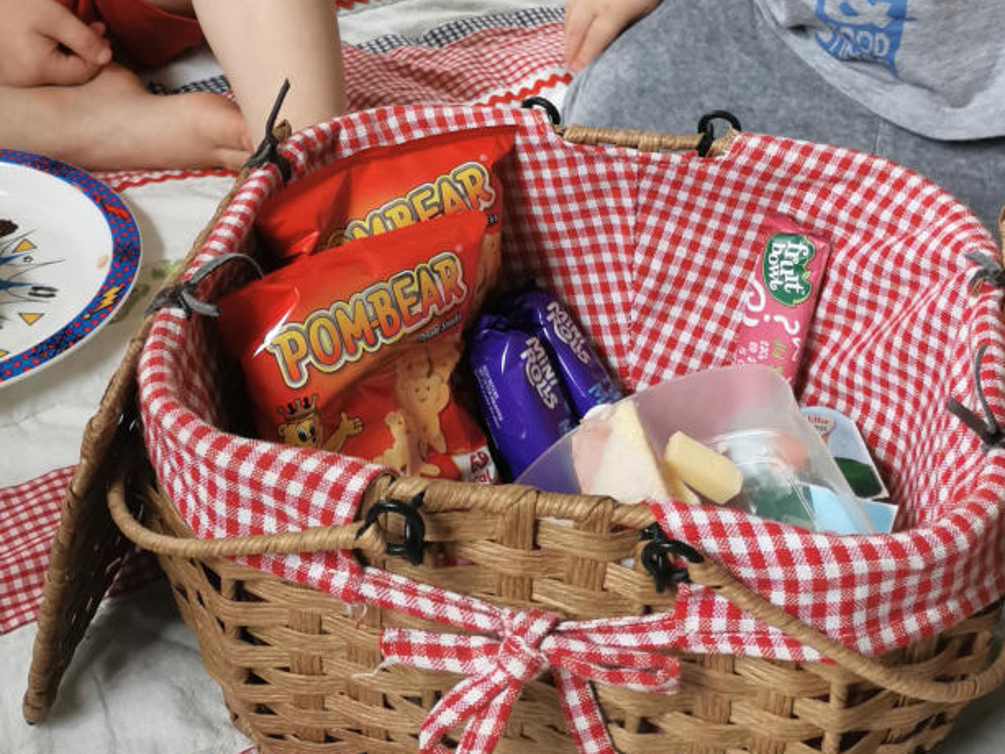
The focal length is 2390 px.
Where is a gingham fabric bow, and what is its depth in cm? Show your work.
Pixel: (520, 664)
Edges: (389, 658), (677, 664)
Size in the image = √((677 − 389)² + (664 − 658)²) = 288 px
True size ≈ 11.2 cm
Distance = focal length × true size / size in the image = 2390 × 11.2 / 288 = 92.9 cm
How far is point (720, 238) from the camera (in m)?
1.19
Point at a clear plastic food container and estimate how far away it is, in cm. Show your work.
Pixel: (722, 428)
Edges: (518, 474), (836, 464)
Size in the image = √((836 − 518)² + (474 − 464)²) = 318 px
True size ≈ 14.0 cm
Distance = focal length × true size / size in the image = 2390 × 14.0 / 318 = 105.2 cm
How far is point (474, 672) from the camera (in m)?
0.93
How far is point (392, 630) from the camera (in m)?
0.95
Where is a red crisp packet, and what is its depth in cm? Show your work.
Pixel: (368, 348)
Edges: (243, 371), (479, 305)
Size in the image = √((479 − 243)² + (371 − 305)²) = 245 px
True size ≈ 11.2 cm
Distance = focal length × true size / size in the image = 2390 × 11.2 / 245 = 109.3 cm
